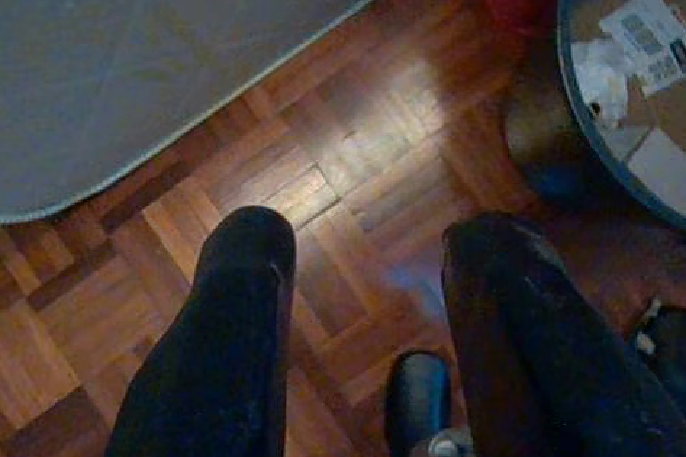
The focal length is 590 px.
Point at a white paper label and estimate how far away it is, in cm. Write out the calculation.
Pixel: (651, 35)
Edges: (627, 1), (678, 79)
Size in the image = √((678 − 627)² + (79 − 1)²) = 93 px
True size ≈ 7.8 cm
Depth = focal length × true size / size in the image = 590 × 7.8 / 93 = 49.5 cm
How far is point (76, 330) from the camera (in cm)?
68.4
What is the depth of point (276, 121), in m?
0.679
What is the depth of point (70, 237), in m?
0.690
